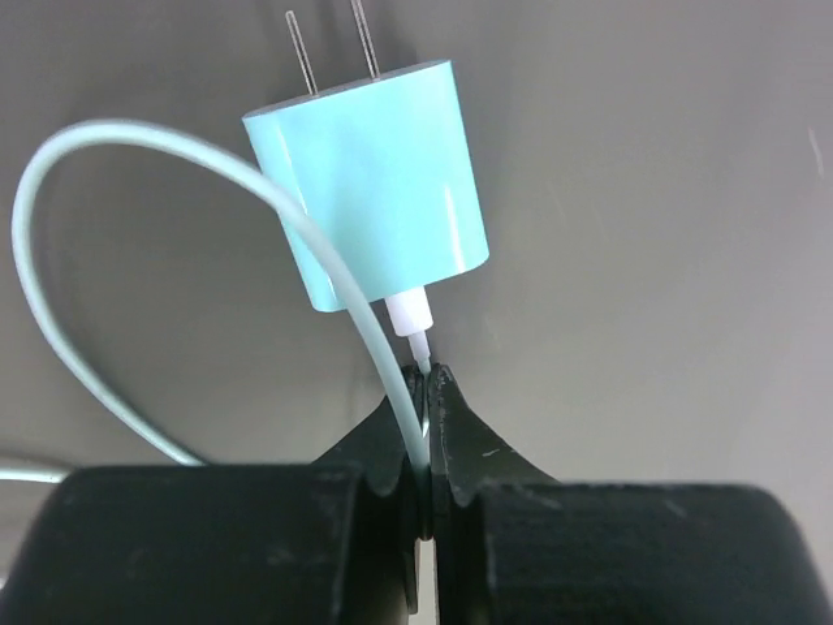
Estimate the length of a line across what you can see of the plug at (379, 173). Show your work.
Physical span ≈ 3.6 cm
Opposite edges: (317, 223), (459, 109)
Apparent span = √((459 − 317)² + (223 − 109)²) = 182 px
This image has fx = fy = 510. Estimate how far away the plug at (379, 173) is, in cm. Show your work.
Depth = focal length × physical span ÷ apparent span = 510 × 3.6 ÷ 182 = 10.1 cm
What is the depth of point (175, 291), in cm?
12.6
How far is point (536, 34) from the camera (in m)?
0.118
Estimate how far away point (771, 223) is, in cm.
15.6
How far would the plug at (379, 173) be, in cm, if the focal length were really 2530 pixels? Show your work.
Depth = focal length × physical span ÷ apparent span = 2530 × 3.6 ÷ 182 = 50.0 cm
